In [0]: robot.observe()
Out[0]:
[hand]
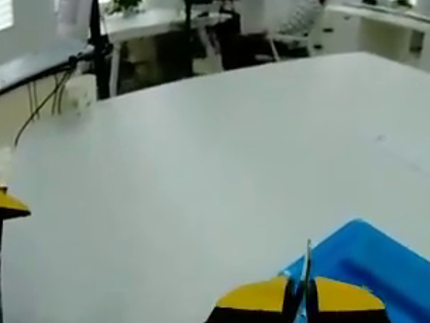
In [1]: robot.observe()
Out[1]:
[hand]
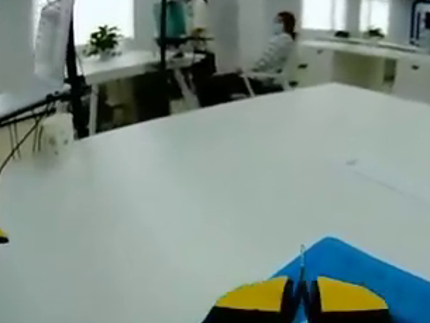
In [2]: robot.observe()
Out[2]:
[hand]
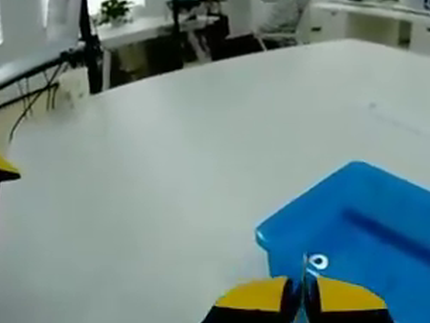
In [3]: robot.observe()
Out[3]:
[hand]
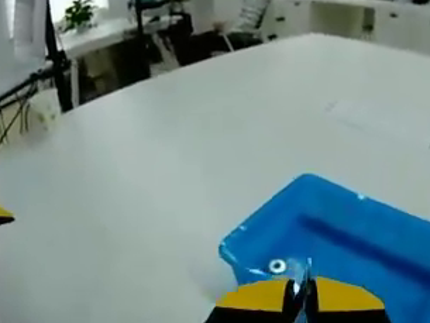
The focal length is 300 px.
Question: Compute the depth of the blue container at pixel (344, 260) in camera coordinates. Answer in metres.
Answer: 0.24 meters

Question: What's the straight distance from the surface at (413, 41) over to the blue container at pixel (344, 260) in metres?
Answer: 2.56 meters

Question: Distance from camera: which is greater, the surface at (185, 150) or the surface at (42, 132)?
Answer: the surface at (42, 132)

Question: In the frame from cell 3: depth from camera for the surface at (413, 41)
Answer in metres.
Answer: 1.96 meters

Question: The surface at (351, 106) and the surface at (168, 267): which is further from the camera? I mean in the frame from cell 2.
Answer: the surface at (351, 106)

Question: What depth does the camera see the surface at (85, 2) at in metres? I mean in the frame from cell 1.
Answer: 3.63 meters

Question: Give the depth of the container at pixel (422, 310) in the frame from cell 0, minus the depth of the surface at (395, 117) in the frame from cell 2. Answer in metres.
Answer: -0.21 meters

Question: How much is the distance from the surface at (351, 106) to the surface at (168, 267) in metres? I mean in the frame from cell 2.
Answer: 0.39 meters

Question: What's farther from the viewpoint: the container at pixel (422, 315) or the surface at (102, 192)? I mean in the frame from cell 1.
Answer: the surface at (102, 192)

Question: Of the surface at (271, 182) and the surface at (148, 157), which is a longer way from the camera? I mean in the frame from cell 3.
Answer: the surface at (148, 157)

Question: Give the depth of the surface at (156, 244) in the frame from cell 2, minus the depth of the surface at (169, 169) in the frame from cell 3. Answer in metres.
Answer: -0.15 meters

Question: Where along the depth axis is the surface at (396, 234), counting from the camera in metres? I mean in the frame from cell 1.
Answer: 0.30 meters

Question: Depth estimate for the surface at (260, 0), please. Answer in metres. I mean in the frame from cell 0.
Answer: 4.39 meters

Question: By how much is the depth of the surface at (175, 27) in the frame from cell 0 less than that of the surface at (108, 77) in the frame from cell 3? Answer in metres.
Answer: 0.71 meters

